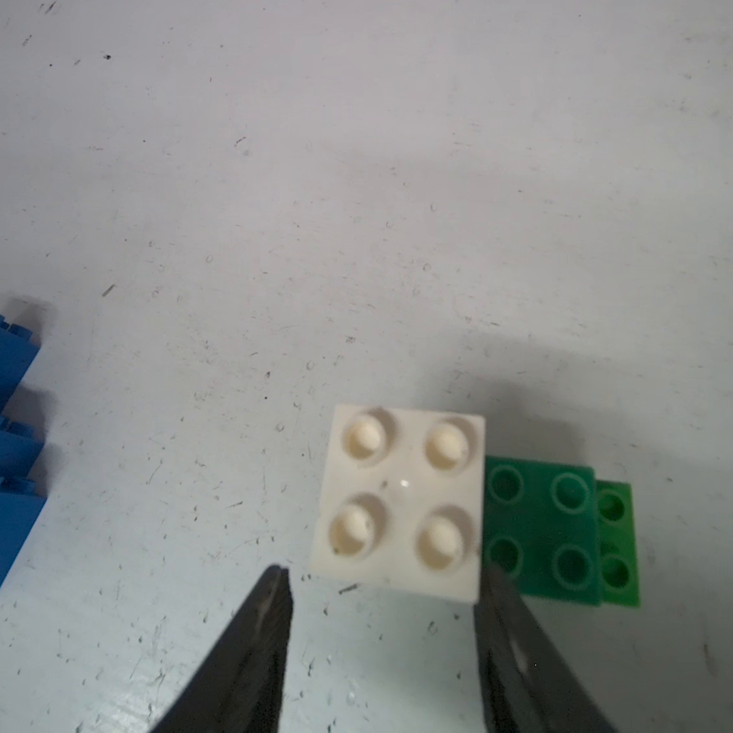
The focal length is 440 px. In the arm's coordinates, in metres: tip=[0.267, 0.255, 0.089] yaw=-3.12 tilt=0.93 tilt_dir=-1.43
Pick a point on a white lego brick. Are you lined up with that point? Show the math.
White lego brick: pixel (404, 465)
Spot straight below the gripper: (384, 587)
Gap right in the picture ≈ 0.006 m
Gap up in the picture ≈ 0.021 m
Picture right, in the arm's axes = (cos(yaw), sin(yaw)) = (cos(-3.12), sin(-3.12)) = (-1.000, -0.022)
Picture up, in the arm's axes = (-sin(yaw), cos(yaw)) = (0.022, -1.000)
Move = gap right * picture right + gap up * picture up = 0.006 * (-1.000, -0.022) + 0.021 * (0.022, -1.000) = (-0.006, -0.021) m
Goal = tip + move = (0.267, 0.255) + (-0.006, -0.021) = (0.261, 0.234) m
Length of the move = sqrt((-0.006)^2 + (-0.021)^2) = 0.022 m
Lined up (within 0.02 m)? 0.022 >= 0.02, so no
